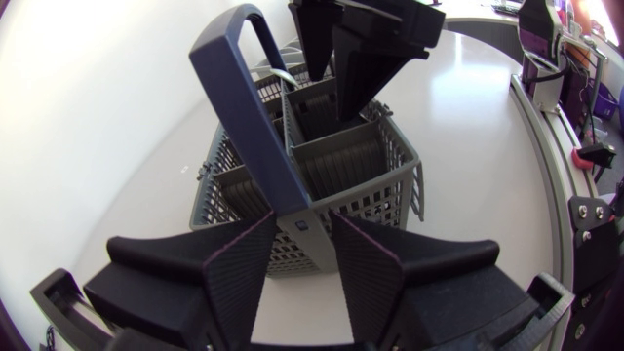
[INFO] viewer distance to the spot at (365, 213): 5.9 in.
[INFO] estimated 3D distance, the handle at (244, 107) to the spot at (296, 322): 7.5 in.
[INFO] depth reading for the handle at (244, 107): 3.3 in.
